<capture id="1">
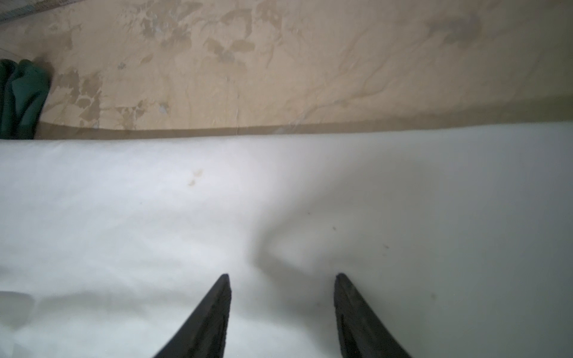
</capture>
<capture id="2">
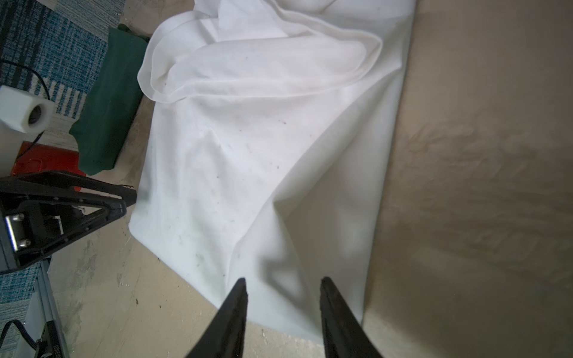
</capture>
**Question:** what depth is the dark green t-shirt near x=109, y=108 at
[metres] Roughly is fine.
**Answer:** 0.34

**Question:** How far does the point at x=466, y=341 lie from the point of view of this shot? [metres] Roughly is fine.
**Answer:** 0.09

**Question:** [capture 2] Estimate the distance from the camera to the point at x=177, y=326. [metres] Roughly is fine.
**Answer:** 0.20

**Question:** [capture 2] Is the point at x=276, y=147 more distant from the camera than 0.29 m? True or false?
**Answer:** false

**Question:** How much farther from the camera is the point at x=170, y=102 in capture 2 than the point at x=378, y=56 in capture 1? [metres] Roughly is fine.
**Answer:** 0.11

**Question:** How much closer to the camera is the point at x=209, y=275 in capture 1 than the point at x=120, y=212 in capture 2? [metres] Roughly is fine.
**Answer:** 0.08

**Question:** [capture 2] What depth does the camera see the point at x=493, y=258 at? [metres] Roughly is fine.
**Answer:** 0.09

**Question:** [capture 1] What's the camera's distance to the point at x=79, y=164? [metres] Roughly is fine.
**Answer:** 0.17

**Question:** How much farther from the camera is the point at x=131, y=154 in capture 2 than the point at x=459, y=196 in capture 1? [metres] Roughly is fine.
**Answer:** 0.24

